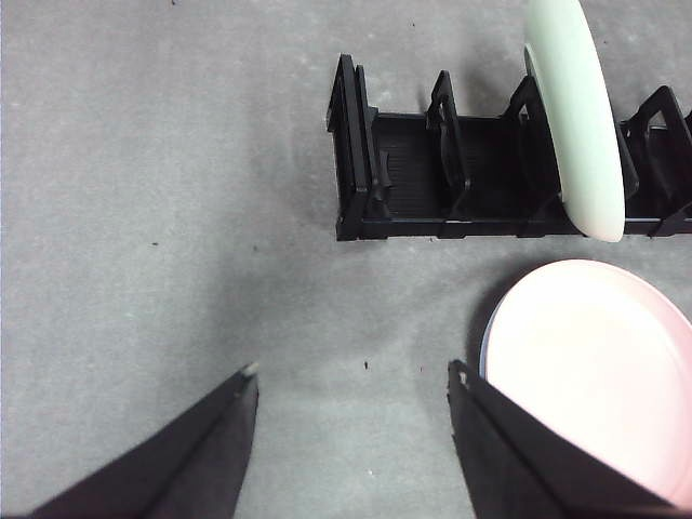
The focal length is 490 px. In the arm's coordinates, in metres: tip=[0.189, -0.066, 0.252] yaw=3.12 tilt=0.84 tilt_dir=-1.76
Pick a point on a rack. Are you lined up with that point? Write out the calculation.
Rack: at (410, 174)
Spot straight below the gripper: (293, 461)
Error right in the picture: about 0.089 m
Error up in the picture: about 0.230 m
Picture right, in the arm's axes = (cos(yaw), sin(yaw)) = (cos(3.12), sin(3.12)) = (-1.000, 0.022)
Picture up, in the arm's axes = (-sin(yaw), cos(yaw)) = (-0.022, -1.000)
Move = error right * picture right + error up * picture up = 0.089 * (-1.000, 0.022) + 0.230 * (-0.022, -1.000) = (-0.094, -0.228) m
Target = tip + move = (0.189, -0.066) + (-0.094, -0.228) = (0.095, -0.294) m
Distance to move = sqrt((-0.094)^2 + (-0.228)^2) = 0.247 m
Lined up (within 0.02 m)? 0.247 >= 0.02, so no
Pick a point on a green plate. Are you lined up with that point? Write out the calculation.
Green plate: at (574, 119)
Spot straight below the gripper: (293, 461)
Error right in the picture: about 0.147 m
Error up in the picture: about 0.177 m
Picture right, in the arm's axes = (cos(yaw), sin(yaw)) = (cos(3.12), sin(3.12)) = (-1.000, 0.022)
Picture up, in the arm's axes = (-sin(yaw), cos(yaw)) = (-0.022, -1.000)
Move = error right * picture right + error up * picture up = 0.147 * (-1.000, 0.022) + 0.177 * (-0.022, -1.000) = (-0.151, -0.174) m
Target = tip + move = (0.189, -0.066) + (-0.151, -0.174) = (0.038, -0.240) m
Distance to move = sqrt((-0.151)^2 + (-0.174)^2) = 0.230 m
Lined up (within 0.02 m)? 0.230 >= 0.02, so no
